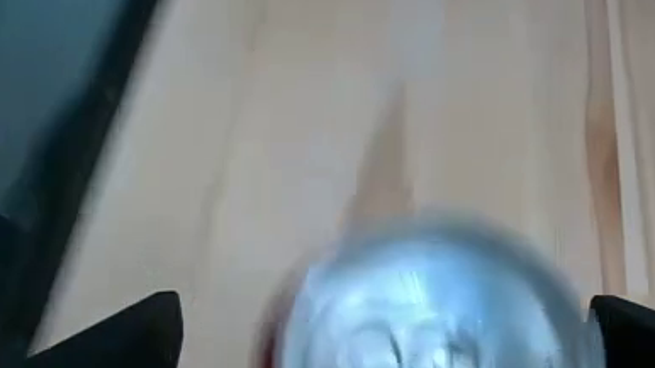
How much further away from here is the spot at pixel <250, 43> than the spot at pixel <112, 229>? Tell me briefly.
4.7 centimeters farther.
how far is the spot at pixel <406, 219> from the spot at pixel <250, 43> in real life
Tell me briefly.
approx 11.8 centimeters
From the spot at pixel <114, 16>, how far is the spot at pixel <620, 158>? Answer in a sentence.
They're about 25.5 centimeters apart.
